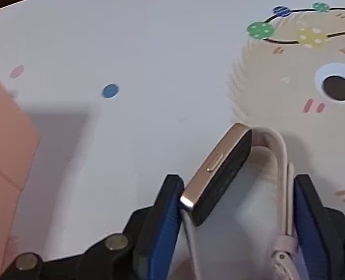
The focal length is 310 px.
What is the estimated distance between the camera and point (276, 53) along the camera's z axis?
167mm

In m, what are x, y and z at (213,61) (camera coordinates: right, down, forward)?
(0.023, -0.045, 0.174)

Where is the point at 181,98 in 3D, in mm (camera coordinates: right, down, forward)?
(5, -22, 164)

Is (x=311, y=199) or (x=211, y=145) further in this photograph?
(x=211, y=145)

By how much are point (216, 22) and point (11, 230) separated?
176 mm

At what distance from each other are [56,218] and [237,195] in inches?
3.43

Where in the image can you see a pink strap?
(284, 244)

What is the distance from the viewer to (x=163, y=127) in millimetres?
157

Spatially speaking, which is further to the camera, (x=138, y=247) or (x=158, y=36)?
(x=158, y=36)

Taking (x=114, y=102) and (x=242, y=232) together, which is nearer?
(x=242, y=232)

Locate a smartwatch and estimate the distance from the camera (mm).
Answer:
(220, 173), 118 mm

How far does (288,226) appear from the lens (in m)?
0.11

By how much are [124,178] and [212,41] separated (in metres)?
0.10

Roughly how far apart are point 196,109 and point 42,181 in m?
0.09

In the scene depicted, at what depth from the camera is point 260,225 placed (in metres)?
0.12

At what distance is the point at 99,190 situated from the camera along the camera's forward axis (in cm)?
14.6

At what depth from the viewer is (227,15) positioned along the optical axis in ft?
0.64

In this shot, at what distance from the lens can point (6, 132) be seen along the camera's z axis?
0.14 m

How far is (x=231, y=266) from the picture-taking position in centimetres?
11.5
